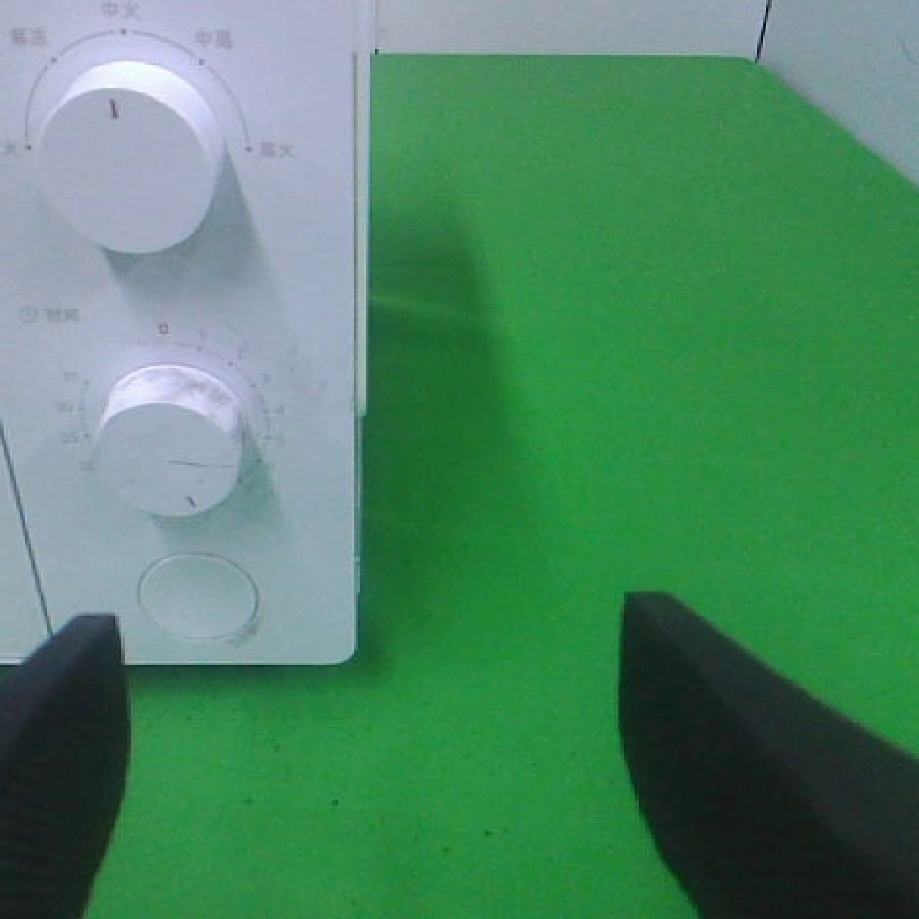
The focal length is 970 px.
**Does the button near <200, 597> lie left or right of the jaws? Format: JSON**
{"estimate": "left"}

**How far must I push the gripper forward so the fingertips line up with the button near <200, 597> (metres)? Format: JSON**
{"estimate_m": 0.149}

